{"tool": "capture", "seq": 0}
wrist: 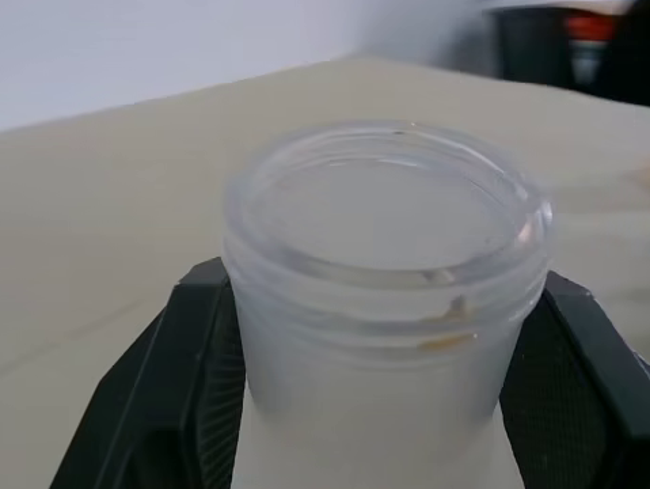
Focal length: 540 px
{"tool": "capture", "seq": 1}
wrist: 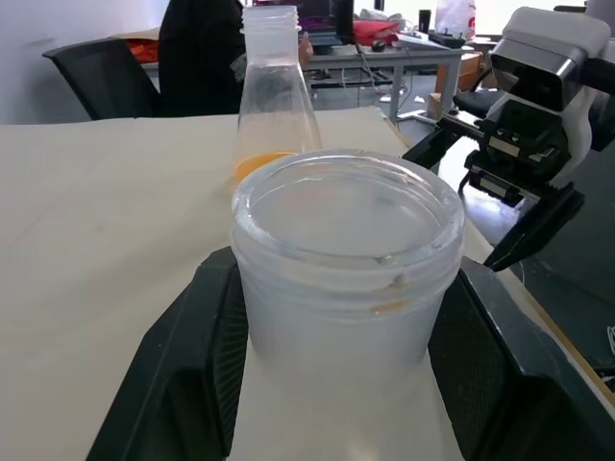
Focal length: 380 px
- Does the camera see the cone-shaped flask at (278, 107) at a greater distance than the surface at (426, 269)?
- yes
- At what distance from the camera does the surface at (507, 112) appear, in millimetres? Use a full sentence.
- Along the camera's viewing axis, the surface at (507, 112) is 212 mm out.
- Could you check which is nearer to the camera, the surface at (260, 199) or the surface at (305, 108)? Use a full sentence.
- Between the surface at (260, 199) and the surface at (305, 108), the one closer to the camera is the surface at (260, 199).
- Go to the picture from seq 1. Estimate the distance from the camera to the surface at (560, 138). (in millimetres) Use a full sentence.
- Seen from the camera, the surface at (560, 138) lies at a depth of 204 mm.
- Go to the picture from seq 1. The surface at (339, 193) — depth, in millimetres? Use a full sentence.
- From the look of it, the surface at (339, 193) is 92 mm from the camera.
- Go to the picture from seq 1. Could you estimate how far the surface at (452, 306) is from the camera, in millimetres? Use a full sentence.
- Seen from the camera, the surface at (452, 306) lies at a depth of 76 mm.
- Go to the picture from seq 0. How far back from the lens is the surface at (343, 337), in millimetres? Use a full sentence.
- From the lens, the surface at (343, 337) is about 64 mm away.
